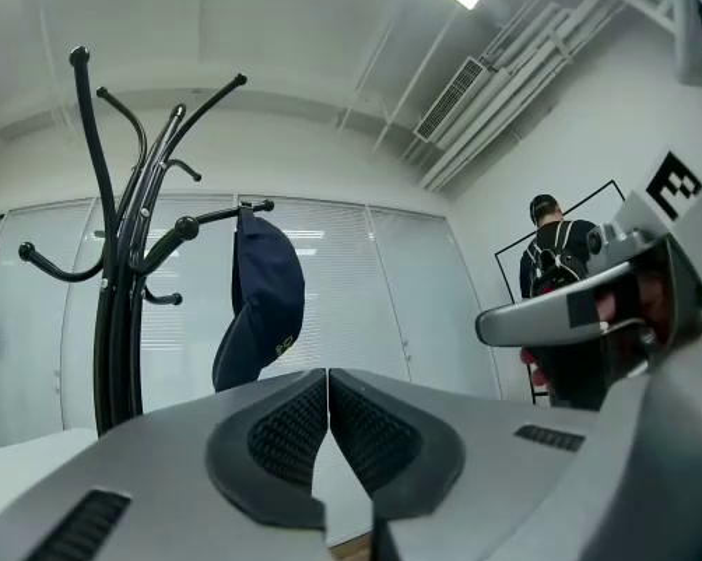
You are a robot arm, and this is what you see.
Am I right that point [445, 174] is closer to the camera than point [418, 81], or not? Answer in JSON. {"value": false}
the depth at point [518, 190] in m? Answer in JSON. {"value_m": 1.68}
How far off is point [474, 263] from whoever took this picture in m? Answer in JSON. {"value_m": 2.22}
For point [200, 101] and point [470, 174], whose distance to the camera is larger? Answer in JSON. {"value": "point [470, 174]"}
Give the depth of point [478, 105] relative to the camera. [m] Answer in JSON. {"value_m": 1.34}
